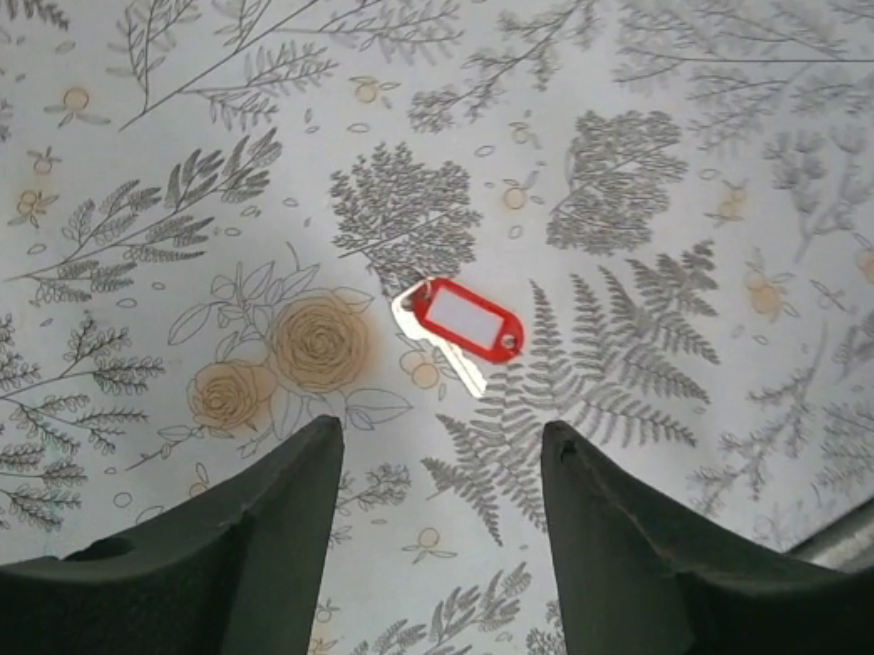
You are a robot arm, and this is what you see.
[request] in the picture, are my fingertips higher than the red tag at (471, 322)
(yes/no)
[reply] no
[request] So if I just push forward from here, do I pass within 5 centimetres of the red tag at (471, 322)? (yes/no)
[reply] no
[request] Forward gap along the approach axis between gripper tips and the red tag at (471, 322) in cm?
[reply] 9.9
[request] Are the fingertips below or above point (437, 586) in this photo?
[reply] above
